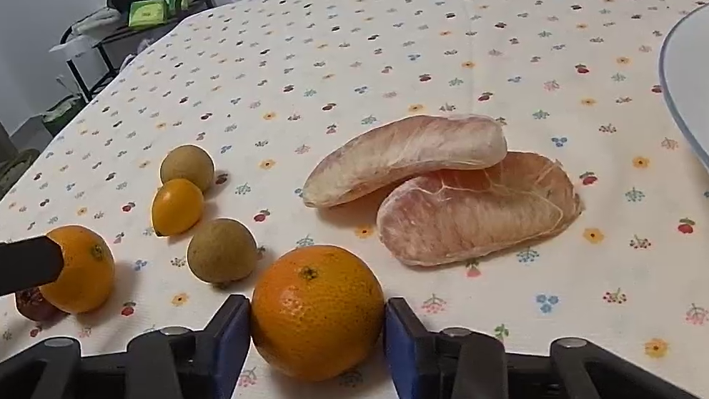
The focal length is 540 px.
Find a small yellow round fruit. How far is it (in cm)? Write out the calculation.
Position in the image: (179, 203)
Opposite edges: (177, 179), (177, 234)
Size in pixels = 234 - 179 = 55 px
Physical size ~ 2.6 cm
Distance from the camera = focal length * physical size / size in pixels = 540 * 2.6 / 55 = 25.5 cm
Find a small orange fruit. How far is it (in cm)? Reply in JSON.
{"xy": [318, 303], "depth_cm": 13.2}
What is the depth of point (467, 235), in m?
0.181
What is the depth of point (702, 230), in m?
0.155
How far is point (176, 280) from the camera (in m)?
0.225
